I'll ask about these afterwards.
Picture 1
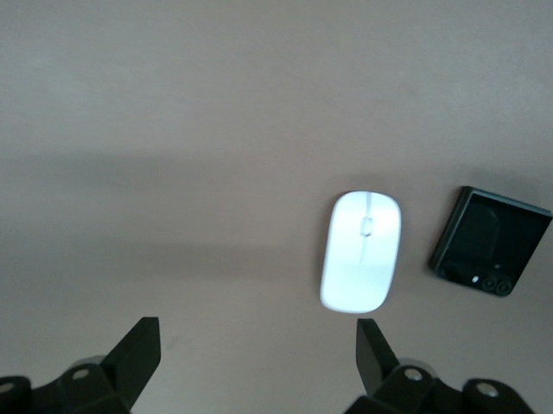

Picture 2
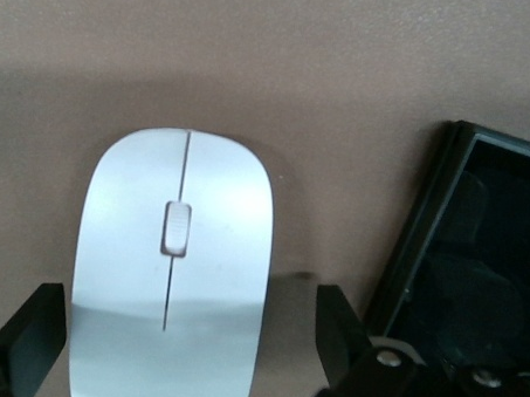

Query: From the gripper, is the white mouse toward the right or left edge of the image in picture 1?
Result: right
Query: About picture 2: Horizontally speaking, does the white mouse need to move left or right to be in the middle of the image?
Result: right
